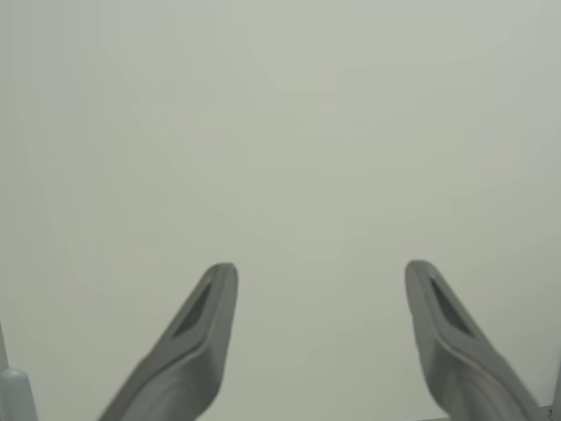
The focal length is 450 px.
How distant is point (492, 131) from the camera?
66.4 cm

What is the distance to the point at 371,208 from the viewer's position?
680mm

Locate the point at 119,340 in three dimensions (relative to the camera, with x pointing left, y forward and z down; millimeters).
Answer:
(245, 703, 201)

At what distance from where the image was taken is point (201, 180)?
65.7cm

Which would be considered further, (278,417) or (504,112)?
(278,417)

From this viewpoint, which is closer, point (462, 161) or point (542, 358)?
point (462, 161)

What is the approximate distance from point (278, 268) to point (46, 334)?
1.184 feet

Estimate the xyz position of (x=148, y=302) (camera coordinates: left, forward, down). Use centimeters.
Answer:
(19.8, 69.2, 14.0)

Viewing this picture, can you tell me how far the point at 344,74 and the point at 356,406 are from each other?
555 millimetres

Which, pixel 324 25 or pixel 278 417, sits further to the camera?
pixel 278 417

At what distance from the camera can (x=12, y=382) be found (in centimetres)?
70.0

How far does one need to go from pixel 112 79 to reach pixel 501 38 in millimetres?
549

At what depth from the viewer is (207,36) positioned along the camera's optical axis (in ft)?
2.027

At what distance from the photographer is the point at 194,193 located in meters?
0.660

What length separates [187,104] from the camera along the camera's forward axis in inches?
24.97

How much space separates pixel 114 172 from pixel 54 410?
40.1 cm

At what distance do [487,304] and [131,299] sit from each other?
58.3cm

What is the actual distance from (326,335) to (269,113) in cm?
36.3

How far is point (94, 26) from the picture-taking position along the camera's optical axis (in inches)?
23.96

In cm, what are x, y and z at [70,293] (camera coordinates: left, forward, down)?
(30.6, 68.3, 12.3)

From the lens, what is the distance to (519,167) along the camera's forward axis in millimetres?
678
